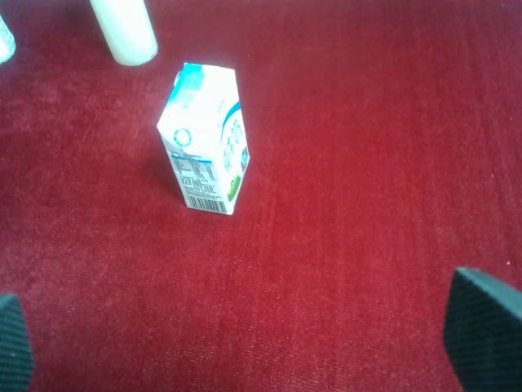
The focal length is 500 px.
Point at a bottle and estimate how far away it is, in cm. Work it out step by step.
Location: (124, 20)
Opposite edges: (104, 36), (149, 21)
Size in the image = √((149 − 104)² + (36 − 21)²) = 47 px
Physical size ≈ 4.8 cm
Distance from the camera = focal length × physical size / size in the image = 500 × 4.8 / 47 = 51.1 cm
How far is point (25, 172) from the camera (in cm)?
46.0
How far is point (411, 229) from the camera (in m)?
0.402
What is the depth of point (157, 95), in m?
0.502
